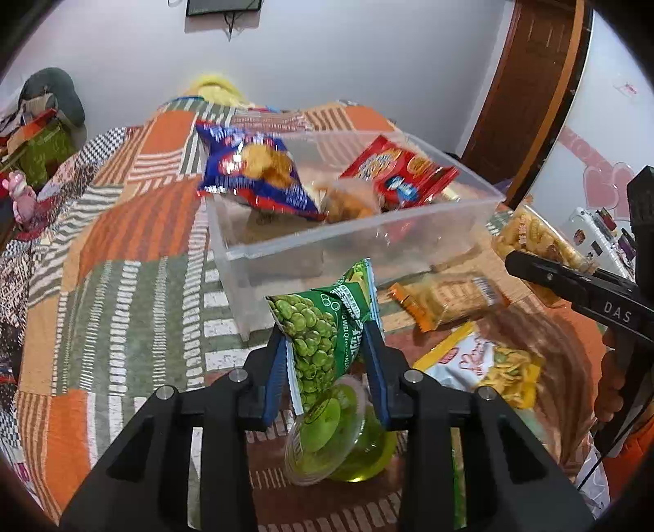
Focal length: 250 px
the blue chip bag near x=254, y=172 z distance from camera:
5.5 inches
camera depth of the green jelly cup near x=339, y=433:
3.3 inches
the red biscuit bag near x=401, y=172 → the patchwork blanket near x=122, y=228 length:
11.8 inches
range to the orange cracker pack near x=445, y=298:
6.4 inches
